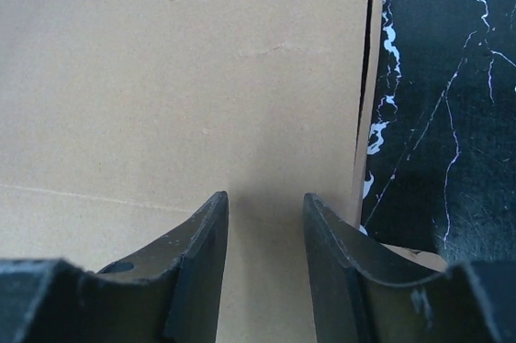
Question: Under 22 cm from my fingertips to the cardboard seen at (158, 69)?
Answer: yes

